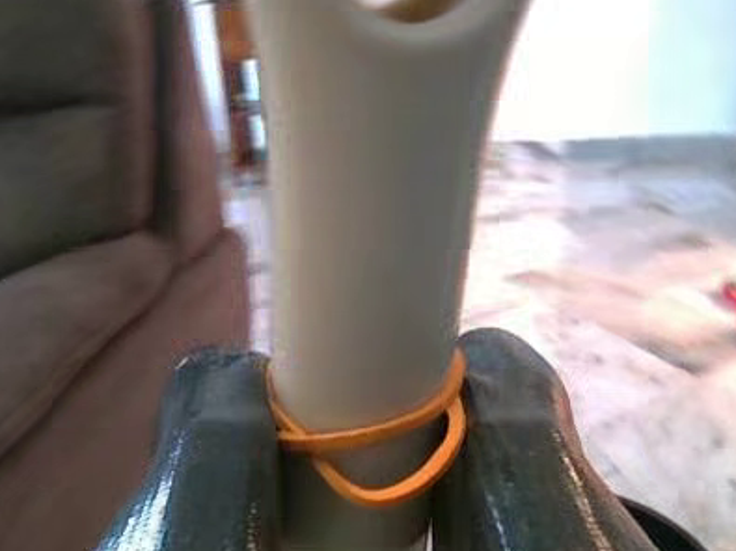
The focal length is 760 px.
**From the camera, how far is point [710, 520]? Round it.**
123 centimetres.

**which is deeper point [174, 56] or point [731, 499]**
Point [731, 499].

**Seen from the camera, which is farther off, point [444, 287] or point [62, 382]?**
Point [62, 382].

**Which of these is closer to the viewer: point [664, 447] or point [403, 410]?**
Point [403, 410].

**What distance separates point [731, 499] from point [444, 287]? Round it.**
138 centimetres.

